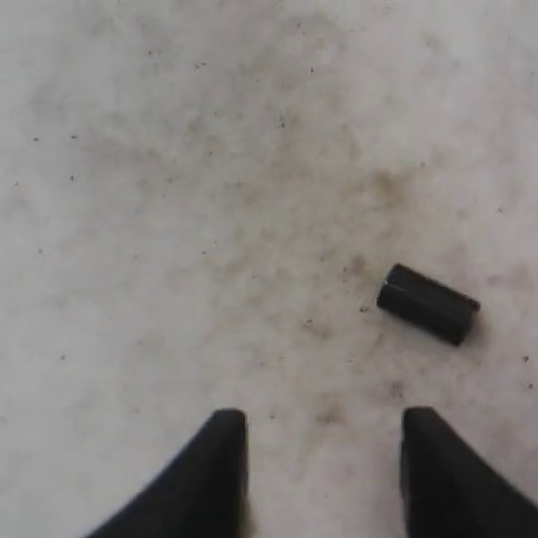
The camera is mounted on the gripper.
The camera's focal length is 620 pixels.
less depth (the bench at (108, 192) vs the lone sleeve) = lone sleeve
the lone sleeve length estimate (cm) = 3
